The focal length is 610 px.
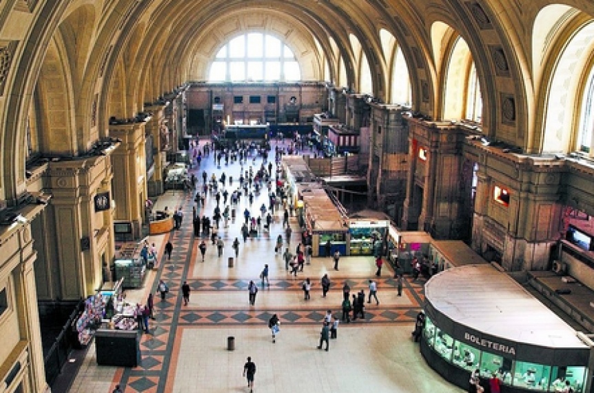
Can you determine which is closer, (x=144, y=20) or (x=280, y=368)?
(x=280, y=368)

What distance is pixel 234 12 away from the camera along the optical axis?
210 ft

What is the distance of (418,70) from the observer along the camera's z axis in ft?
103

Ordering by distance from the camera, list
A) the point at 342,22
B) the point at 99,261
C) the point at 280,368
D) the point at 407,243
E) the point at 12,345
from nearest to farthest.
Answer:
the point at 12,345, the point at 280,368, the point at 99,261, the point at 407,243, the point at 342,22

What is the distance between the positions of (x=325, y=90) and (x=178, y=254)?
43.4 m

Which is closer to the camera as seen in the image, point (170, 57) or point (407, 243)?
point (407, 243)

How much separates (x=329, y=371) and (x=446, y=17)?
14.9m

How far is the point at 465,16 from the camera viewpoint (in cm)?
2252

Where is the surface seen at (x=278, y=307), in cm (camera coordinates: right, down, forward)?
(-71, 414, 2300)

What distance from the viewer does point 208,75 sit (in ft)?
224

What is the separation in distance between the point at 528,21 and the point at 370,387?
12406 mm

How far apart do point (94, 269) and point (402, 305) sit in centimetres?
1133

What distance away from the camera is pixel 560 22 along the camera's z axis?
63.1ft

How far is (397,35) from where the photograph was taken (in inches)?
1235

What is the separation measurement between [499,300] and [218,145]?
43.6m

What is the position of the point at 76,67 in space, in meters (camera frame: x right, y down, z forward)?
(-7.07, -4.13, 19.75)

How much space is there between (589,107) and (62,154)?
1728 cm

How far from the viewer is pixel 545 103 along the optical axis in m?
20.9

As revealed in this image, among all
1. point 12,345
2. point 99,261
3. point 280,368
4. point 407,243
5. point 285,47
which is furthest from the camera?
point 285,47

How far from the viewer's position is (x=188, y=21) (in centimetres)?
4634

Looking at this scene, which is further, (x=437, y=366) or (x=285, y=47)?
(x=285, y=47)

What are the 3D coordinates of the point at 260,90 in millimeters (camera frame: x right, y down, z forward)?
(-4118, -11816, 68688)

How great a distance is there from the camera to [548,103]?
2092 cm
